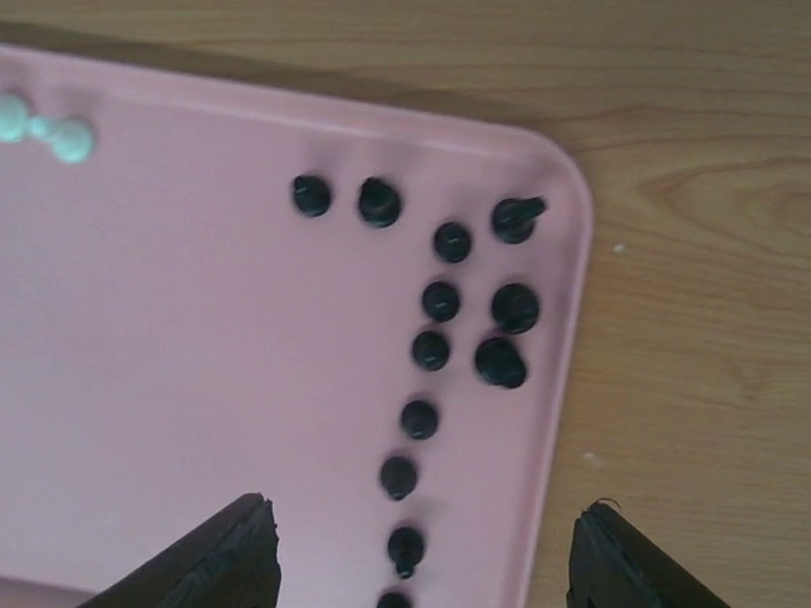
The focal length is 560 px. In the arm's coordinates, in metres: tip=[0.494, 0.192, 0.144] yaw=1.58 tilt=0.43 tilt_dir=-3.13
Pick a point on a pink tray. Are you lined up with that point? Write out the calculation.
Pink tray: pixel (189, 343)
Going straight down, the gripper lands at: (432, 415)
Gap right in the picture ≈ -0.097 m
Gap up in the picture ≈ 0.028 m
Picture right, in the arm's axes = (cos(yaw), sin(yaw)) = (cos(1.58), sin(1.58)) = (-0.009, 1.000)
Picture up, in the arm's axes = (-sin(yaw), cos(yaw)) = (-1.000, -0.009)
Move = gap right × picture right + gap up × picture up = -0.097 × (-0.009, 1.000) + 0.028 × (-1.000, -0.009) = (-0.027, -0.097) m
Target = tip + move = (0.494, 0.192) + (-0.027, -0.097) = (0.467, 0.095) m
Distance to move = √((-0.027)² + (-0.097)²) = 0.101 m
Lined up (within 0.02 m)? 0.101 ≥ 0.02, so no
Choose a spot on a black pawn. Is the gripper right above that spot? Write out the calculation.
Black pawn: pixel (408, 541)
Going straight down, the gripper lands at: (432, 415)
Gap right in the picture ≈ -0.008 m
Gap up in the picture ≈ -0.051 m
Picture right, in the arm's axes = (cos(yaw), sin(yaw)) = (cos(1.58), sin(1.58)) = (-0.009, 1.000)
Picture up, in the arm's axes = (-sin(yaw), cos(yaw)) = (-1.000, -0.009)
Move = gap right × picture right + gap up × picture up = -0.008 × (-0.009, 1.000) + (-0.051) × (-1.000, -0.009) = (0.051, -0.008) m
Target = tip + move = (0.494, 0.192) + (0.051, -0.008) = (0.545, 0.184) m
Distance to move = √(0.051² + (-0.008)²) = 0.052 m
Lined up (within 0.02 m)? 0.052 ≥ 0.02, so no
